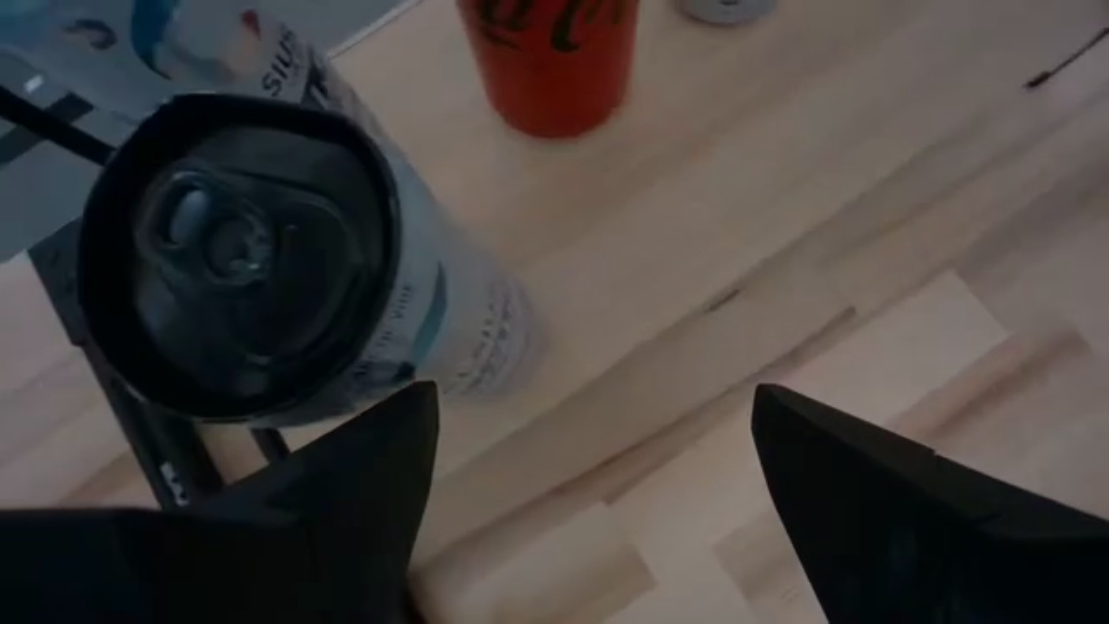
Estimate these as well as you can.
1. If the robot shifts sideways to the camera's left, does it go away from or toward the black lid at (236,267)? Return JSON.
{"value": "toward"}
2. If the black lid were knocked straight sideways toward the closer of the photo's left and right edges, which edge would it head for, left or right? Return JSON.
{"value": "left"}
